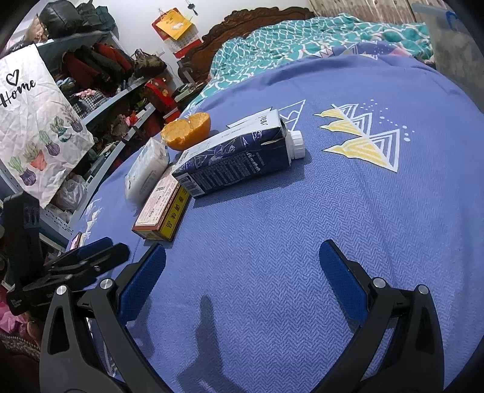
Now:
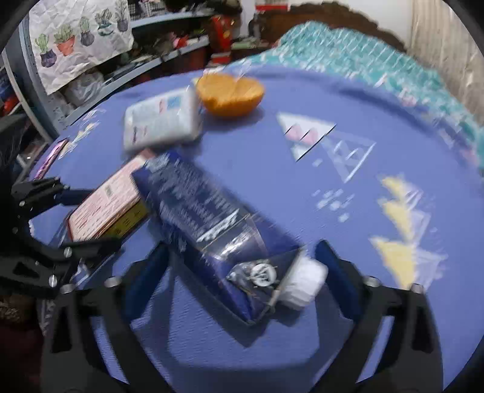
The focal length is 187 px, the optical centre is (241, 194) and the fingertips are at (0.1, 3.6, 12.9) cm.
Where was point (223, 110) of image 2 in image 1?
[187, 142]
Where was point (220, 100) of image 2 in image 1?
[181, 137]
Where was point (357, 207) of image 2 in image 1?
[306, 140]
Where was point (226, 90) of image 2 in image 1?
[183, 130]
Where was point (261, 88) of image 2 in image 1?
[207, 113]
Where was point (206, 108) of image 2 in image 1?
[175, 148]
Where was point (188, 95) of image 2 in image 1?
[154, 143]
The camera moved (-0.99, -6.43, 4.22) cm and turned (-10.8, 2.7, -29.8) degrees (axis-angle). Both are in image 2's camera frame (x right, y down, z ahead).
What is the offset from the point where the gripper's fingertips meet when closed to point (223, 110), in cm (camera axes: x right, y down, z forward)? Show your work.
Same point in image 1: (187, 142)
Lens distortion: small
Without the rotation = (187, 142) rotated by (10.8, -2.7, 29.8) degrees = (219, 77)
Disparity in y = 77 - 110 = -33 px
Pixels from centre = 77 - 194 = -117 px
Depth = (focal length · move down - pixels from centre · move ahead) / disparity = (187 · (-6.43) - (-117) · 4.22) / (-33) = (-1202.41 - (-493.74)) / (-33) = -708.67 / (-33) = 21.5 cm
Right of the camera ≈ -2.2 cm
Down from the camera ≈ -10.4 cm
From the fingertips = (right, down, depth) - fingertips = (-2.2, -10.4, 21.5) - (0.1, 3.6, 12.9) = (-2.3, -14.0, 8.6) cm
Would the fingertips close on that exact spot? no
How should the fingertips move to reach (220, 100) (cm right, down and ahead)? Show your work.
Same point in image 1: (181, 137)
Lens distortion: small
Without the rotation = (181, 137) rotated by (10.8, -2.7, 29.8) degrees = (215, 68)
Disparity in y = 68 - 100 = -32 px
Pixels from centre = 68 - 194 = -126 px
Depth = (focal length · move down - pixels from centre · move ahead) / disparity = (187 · (-6.43) - (-126) · 4.22) / (-32) = (-1202.41 - (-531.72)) / (-32) = -670.69 / (-32) = 21.0 cm
Right of the camera ≈ -2.7 cm
Down from the camera ≈ -11.8 cm
From the fingertips = (right, down, depth) - fingertips = (-2.7, -11.8, 21.0) - (0.1, 3.6, 12.9) = (-2.8, -15.4, 8.1) cm
Would the fingertips close on that exact spot? no
